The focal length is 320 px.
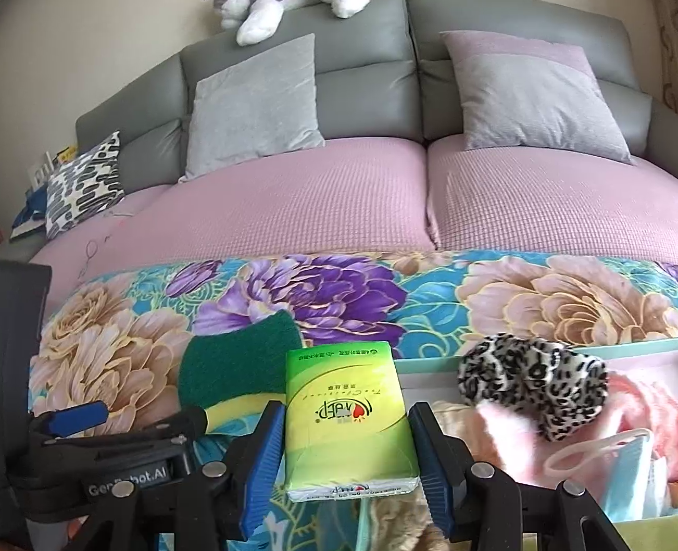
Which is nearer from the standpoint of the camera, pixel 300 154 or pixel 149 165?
pixel 300 154

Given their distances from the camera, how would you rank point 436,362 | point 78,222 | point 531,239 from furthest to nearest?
point 78,222 > point 531,239 > point 436,362

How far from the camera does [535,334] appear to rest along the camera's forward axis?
0.684 ft

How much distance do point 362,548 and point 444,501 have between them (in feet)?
0.280

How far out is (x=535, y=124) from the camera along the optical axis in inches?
20.09

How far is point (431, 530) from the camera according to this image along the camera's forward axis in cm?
10.7

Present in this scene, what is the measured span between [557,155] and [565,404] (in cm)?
56.1

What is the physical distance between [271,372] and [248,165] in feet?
1.983

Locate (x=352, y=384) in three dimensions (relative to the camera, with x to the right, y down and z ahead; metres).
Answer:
(0.005, 0.041, 0.116)

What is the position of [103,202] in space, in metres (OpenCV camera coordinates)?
(-0.841, -0.299, 0.909)

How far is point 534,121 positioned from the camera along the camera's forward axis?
50.9cm

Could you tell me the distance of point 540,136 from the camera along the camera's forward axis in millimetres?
517

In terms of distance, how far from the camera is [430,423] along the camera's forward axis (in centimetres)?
9.3

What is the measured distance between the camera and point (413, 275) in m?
0.288

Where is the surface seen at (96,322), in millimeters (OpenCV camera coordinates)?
(-326, 48, 338)

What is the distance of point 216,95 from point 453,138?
64.6 cm

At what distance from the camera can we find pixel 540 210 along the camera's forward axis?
359 mm

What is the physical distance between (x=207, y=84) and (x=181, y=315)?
0.832m

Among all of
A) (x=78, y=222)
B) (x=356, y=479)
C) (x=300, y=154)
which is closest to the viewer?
(x=356, y=479)

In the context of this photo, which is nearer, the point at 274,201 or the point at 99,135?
the point at 274,201

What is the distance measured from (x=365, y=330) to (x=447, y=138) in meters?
0.696

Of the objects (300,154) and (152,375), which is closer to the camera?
(152,375)

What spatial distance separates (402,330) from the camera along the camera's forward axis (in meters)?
0.239
